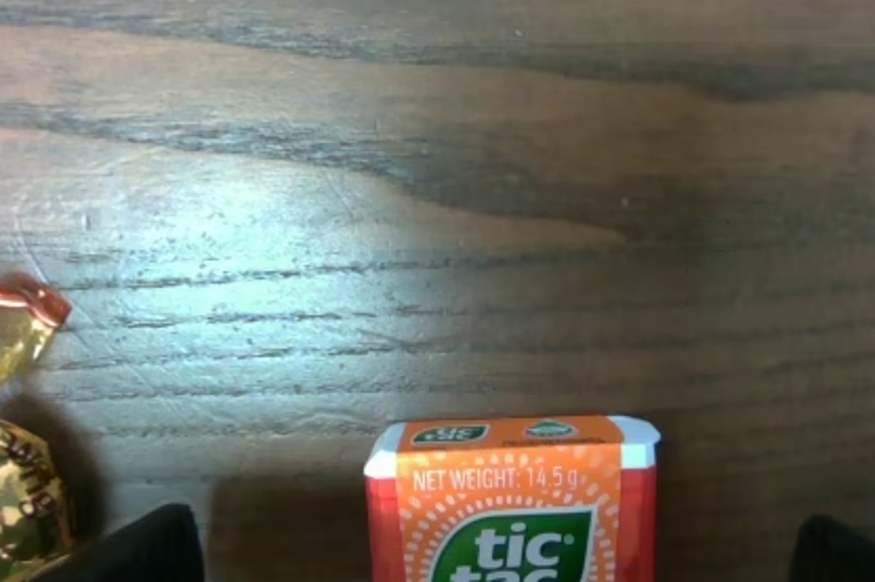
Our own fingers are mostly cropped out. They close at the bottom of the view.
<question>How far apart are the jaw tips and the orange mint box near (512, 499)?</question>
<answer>around 1.5 cm</answer>
